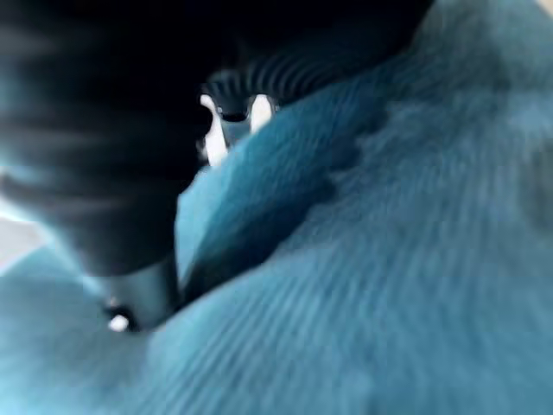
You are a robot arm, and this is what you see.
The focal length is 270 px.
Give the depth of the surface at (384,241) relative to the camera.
0.087m.
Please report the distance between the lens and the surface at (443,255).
0.078m.
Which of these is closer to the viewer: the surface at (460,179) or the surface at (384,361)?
The surface at (384,361).
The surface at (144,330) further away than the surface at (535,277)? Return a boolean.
True
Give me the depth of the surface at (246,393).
0.070m.
